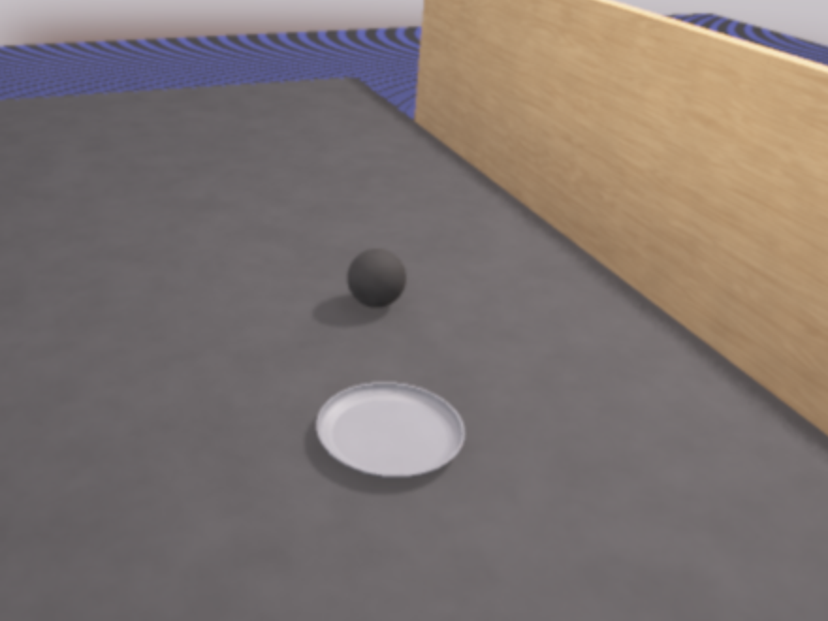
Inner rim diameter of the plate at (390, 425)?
13.9 cm.
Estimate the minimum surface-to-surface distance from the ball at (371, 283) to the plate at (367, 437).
15.4 cm.
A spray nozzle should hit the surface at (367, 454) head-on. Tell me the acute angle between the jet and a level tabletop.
90°.
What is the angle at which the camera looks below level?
30°.
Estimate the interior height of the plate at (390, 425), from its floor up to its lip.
1.1 cm.
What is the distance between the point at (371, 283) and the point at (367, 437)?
23.7 cm.
